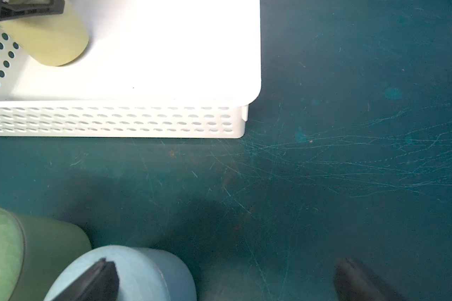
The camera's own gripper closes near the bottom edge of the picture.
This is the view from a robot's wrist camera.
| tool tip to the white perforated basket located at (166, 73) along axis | 260 millimeters. |
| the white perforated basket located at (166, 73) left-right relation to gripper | Left. |
